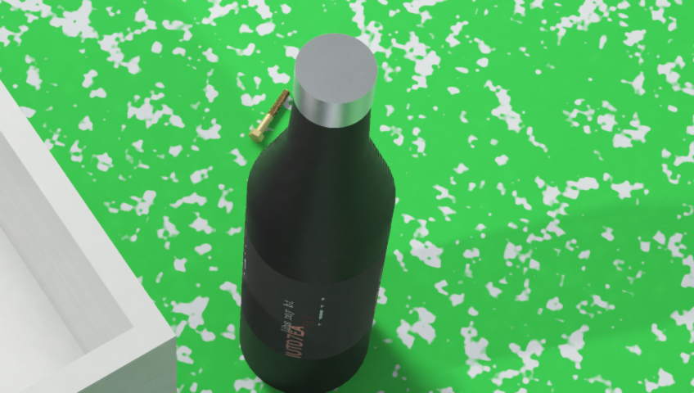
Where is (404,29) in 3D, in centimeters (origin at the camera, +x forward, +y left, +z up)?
(102.0, -2.9, 8.4)

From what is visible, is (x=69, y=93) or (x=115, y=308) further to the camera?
(x=69, y=93)

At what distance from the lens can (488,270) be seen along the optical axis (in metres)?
0.958

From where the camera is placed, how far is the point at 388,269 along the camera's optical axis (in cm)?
95.5

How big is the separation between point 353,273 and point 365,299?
3.6 cm

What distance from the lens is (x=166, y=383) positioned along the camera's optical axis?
0.835 meters

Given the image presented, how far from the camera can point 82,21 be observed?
1.009 m

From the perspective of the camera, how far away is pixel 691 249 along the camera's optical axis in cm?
97.1

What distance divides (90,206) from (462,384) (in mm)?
194

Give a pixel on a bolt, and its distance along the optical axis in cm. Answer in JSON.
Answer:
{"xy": [268, 118], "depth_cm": 98.4}

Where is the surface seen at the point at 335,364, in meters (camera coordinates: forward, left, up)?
(0.898, 0.005, -0.074)

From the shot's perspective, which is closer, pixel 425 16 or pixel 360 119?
pixel 360 119

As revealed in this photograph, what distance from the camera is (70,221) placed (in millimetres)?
821

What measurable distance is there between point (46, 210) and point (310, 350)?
0.130 metres

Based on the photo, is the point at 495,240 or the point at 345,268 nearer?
the point at 345,268

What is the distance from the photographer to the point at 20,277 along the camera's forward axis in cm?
93.6

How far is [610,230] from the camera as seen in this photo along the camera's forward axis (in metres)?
0.973

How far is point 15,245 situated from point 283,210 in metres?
0.195
